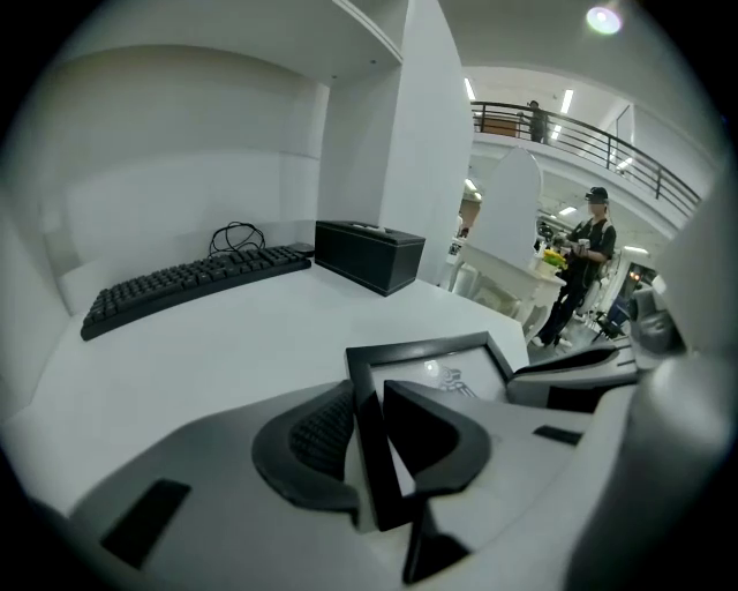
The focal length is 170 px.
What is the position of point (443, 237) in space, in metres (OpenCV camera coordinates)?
(0.773, -0.594, 1.661)

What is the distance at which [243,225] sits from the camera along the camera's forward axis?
0.329m

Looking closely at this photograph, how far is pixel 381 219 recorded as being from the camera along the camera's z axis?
1.297 feet

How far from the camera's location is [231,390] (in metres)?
0.116

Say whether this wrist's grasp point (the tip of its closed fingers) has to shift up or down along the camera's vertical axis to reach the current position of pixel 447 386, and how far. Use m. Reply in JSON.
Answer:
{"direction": "down", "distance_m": 0.021}

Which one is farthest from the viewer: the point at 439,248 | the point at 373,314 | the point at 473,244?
the point at 439,248

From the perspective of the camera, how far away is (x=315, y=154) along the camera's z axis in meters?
0.441

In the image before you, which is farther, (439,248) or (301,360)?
(439,248)

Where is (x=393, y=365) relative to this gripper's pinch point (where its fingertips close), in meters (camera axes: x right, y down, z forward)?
(0.012, 0.001, 0.019)

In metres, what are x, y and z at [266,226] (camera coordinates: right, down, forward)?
(-0.277, -0.187, 0.422)

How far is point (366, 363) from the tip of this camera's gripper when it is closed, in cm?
1.7

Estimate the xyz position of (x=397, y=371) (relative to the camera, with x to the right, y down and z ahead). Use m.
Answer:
(0.022, 0.058, 0.126)

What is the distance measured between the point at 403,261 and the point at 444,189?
51.11 inches

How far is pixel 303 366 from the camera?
0.154 m

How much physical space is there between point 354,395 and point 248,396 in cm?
9.2

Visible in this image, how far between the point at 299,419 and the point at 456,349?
13.4cm

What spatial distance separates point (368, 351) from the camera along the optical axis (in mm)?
128

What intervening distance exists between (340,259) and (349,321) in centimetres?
15.5

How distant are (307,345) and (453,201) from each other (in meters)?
1.890

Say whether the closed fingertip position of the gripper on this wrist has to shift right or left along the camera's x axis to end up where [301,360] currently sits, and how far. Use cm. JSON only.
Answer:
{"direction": "left", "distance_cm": 7.3}

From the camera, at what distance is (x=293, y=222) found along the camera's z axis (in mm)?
466

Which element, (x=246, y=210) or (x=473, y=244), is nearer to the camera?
(x=246, y=210)

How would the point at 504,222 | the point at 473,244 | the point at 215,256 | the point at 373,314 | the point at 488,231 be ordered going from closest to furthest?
the point at 373,314 < the point at 215,256 < the point at 504,222 < the point at 488,231 < the point at 473,244

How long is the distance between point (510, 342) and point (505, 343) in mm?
13

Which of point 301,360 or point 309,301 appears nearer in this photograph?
point 301,360

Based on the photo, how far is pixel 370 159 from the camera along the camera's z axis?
1.144ft

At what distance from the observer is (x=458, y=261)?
5.801ft
